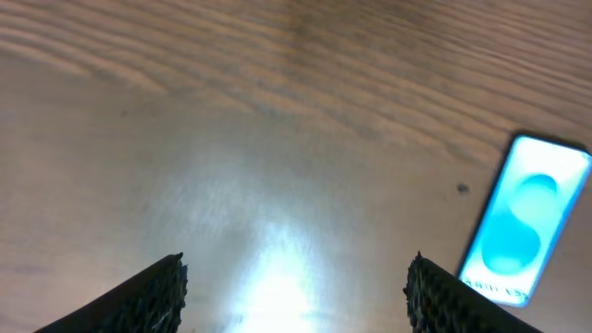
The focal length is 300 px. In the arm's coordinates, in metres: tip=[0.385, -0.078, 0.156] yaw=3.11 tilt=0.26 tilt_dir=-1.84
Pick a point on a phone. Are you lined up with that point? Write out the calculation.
Phone: at (543, 171)
Spot straight below the gripper: (284, 166)
Error right in the picture ≈ 0.229 m
Error up in the picture ≈ -0.002 m
Picture right, in the arm's axes = (cos(yaw), sin(yaw)) = (cos(3.11), sin(3.11)) = (-1.000, 0.032)
Picture up, in the arm's axes = (-sin(yaw), cos(yaw)) = (-0.032, -1.000)
Move = error right × picture right + error up × picture up = 0.229 × (-1.000, 0.032) + (-0.002) × (-0.032, -1.000) = (-0.229, 0.009) m
New position = tip + move = (0.385, -0.078) + (-0.229, 0.009) = (0.156, -0.069) m
Length of the move = √((-0.229)² + 0.009²) = 0.229 m
Lined up (within 0.02 m)? 0.229 ≥ 0.02, so no
